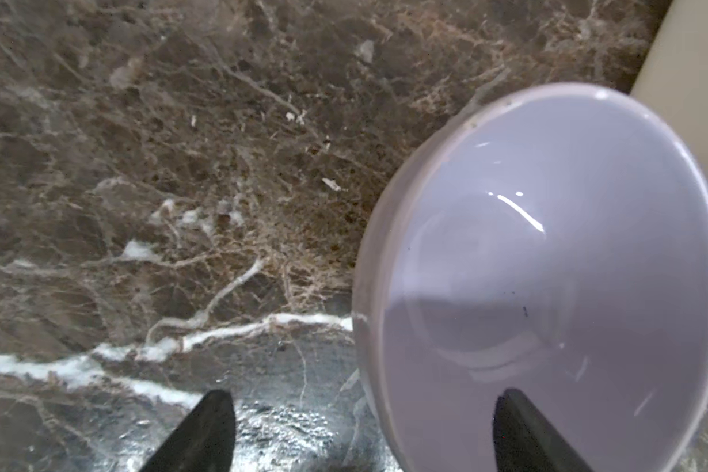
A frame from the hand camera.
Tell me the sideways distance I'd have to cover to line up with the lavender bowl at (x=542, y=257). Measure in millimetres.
Right: 67 millimetres
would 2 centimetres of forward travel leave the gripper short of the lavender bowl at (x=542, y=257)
Yes
